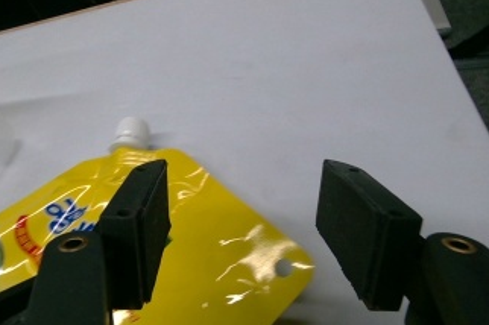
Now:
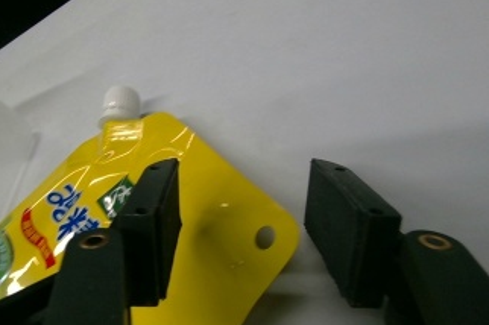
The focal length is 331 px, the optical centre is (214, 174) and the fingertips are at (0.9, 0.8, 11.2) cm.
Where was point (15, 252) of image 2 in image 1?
[6, 258]
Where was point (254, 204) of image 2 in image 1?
[269, 241]
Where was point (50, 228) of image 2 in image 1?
[46, 238]
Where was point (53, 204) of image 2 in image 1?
[52, 215]
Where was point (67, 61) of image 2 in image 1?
[59, 77]
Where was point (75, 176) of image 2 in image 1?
[76, 192]
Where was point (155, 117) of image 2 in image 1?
[168, 152]
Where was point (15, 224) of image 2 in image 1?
[10, 230]
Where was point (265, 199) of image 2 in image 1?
[279, 238]
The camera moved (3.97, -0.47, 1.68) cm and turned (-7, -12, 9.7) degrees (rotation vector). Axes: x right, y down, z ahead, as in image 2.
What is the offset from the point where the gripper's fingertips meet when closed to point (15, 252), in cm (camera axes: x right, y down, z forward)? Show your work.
Same point in image 1: (6, 258)
Lens distortion: small
Without the rotation = (6, 258) rotated by (7, 12, -9.7) degrees = (108, 235)
Shift in x = 108 − 15 = 93 px
Pixels from centre = 108 − 214 = -106 px
Depth = (focal length × move right − pixels from centre × move ahead) ÷ shift = (331 × 3.97 − (-106) × 1.68) ÷ 93 = (1314.07 − (-178.08)) ÷ 93 = 1492.15 ÷ 93 = 16.0 cm
Right of the camera ≈ -9.7 cm
Down from the camera ≈ 3.9 cm
Offset = (right, down, depth) − fingertips = (-9.7, 3.9, 16.0) − (0.9, 0.8, 11.2) = (-10.6, 3.1, 4.8) cm
Between the fingers? no
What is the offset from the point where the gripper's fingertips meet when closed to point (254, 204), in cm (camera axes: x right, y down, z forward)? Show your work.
Same point in image 1: (269, 241)
Lens distortion: small
Without the rotation = (269, 241) rotated by (7, 12, -9.7) degrees = (350, 186)
Shift in x = 350 − 254 = 96 px
Pixels from centre = 350 − 214 = 136 px
Depth = (focal length × move right − pixels from centre × move ahead) ÷ shift = (331 × 3.97 − 136 × 1.68) ÷ 96 = (1314.07 − 228.48) ÷ 96 = 1085.59 ÷ 96 = 11.3 cm
Right of the camera = (x − centre x) × depth ÷ focal length = (254 − 214) × 11.3 ÷ 331 = 1.4 cm
Down from the camera = (y − centre y) × depth ÷ focal length = (204 − 174) × 11.3 ÷ 331 = 1.0 cm
Offset = (right, down, depth) − fingertips = (1.4, 1.0, 11.3) − (0.9, 0.8, 11.2) = (0.5, 0.2, 0.1) cm
Between the fingers? yes
